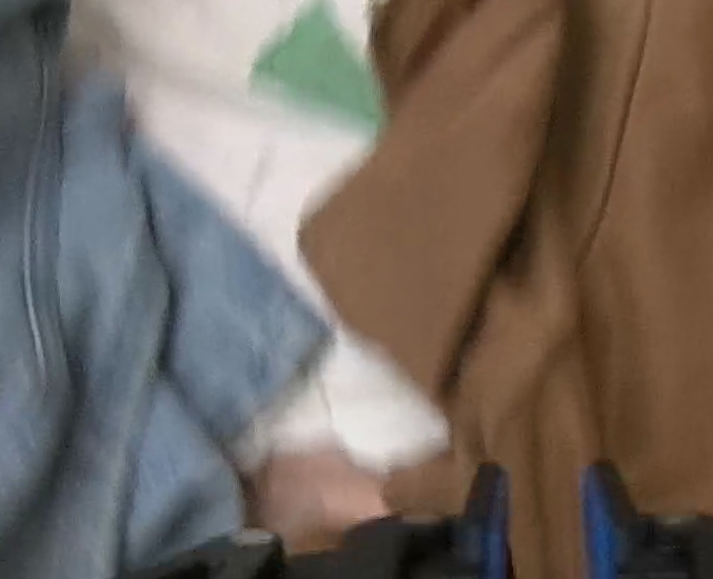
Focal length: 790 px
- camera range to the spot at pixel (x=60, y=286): 255 millimetres.
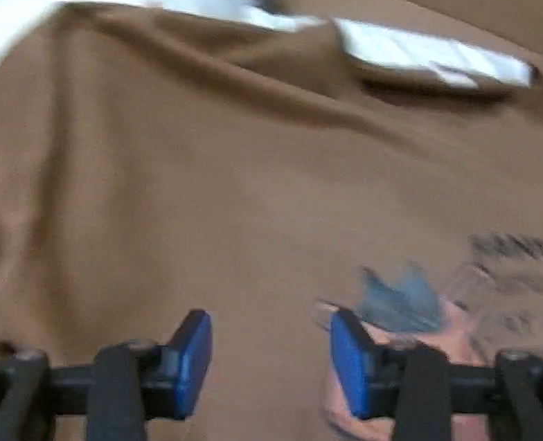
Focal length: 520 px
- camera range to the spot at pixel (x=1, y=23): 277 millimetres.
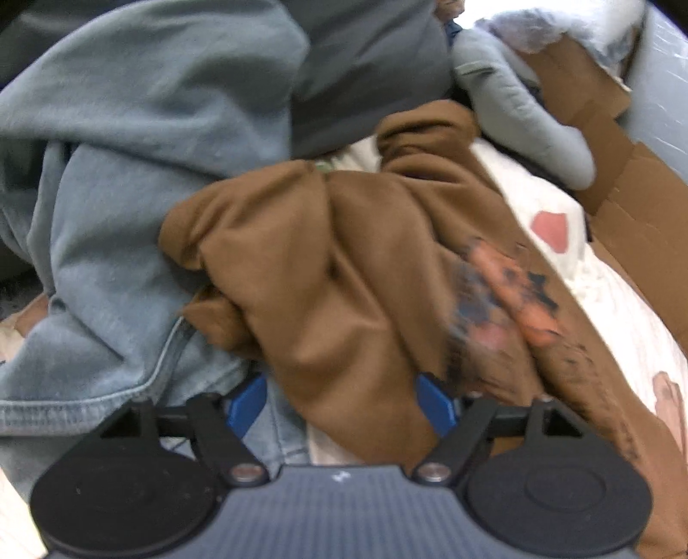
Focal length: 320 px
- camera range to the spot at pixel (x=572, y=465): 49 millimetres.
